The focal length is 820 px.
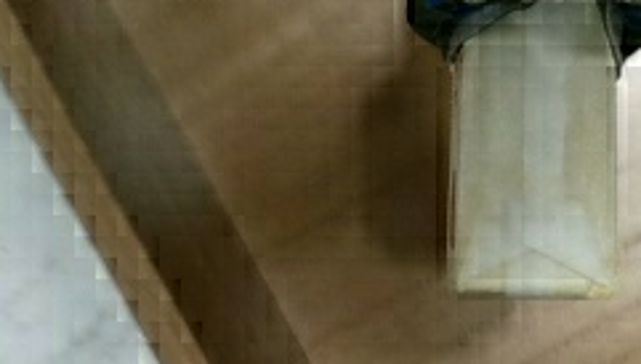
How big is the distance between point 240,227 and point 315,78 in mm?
48

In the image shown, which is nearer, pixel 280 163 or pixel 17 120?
pixel 280 163

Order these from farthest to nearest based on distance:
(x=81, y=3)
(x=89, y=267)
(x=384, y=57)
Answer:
(x=89, y=267)
(x=384, y=57)
(x=81, y=3)

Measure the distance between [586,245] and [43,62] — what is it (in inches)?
4.29

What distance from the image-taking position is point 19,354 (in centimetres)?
27.7

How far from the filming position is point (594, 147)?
156mm

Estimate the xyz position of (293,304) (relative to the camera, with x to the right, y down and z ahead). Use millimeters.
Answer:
(-8, 35, 236)

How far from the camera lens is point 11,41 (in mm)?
156

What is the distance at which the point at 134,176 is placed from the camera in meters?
0.174

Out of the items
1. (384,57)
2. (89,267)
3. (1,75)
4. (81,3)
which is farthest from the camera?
(89,267)

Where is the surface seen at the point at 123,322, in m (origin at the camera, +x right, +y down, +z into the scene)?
(-0.064, 0.046, 0.273)

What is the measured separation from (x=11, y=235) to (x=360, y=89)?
0.128 metres

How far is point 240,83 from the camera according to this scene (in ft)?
0.775

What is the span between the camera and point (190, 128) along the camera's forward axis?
0.239 metres

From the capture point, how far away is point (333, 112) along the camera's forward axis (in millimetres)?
233

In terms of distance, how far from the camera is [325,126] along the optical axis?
234mm

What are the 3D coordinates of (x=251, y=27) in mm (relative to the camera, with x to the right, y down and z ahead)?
(-19, -44, 235)

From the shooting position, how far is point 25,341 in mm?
277

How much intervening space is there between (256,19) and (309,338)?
0.092 meters

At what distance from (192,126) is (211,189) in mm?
19

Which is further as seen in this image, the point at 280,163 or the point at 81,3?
the point at 280,163
